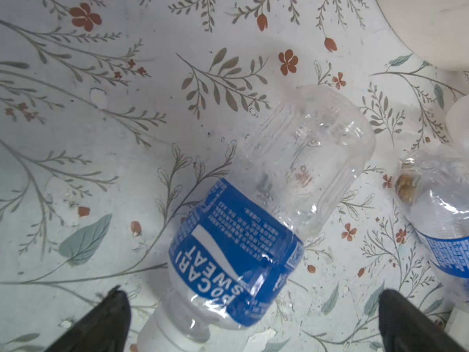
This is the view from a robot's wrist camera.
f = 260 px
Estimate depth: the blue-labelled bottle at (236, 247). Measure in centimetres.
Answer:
About 12.3 centimeters from the camera.
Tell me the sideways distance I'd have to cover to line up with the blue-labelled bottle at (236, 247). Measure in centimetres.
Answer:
About 0.9 centimeters to the left.
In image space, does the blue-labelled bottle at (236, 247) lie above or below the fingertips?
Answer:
The blue-labelled bottle at (236, 247) appears above the fingertips in the camera image.
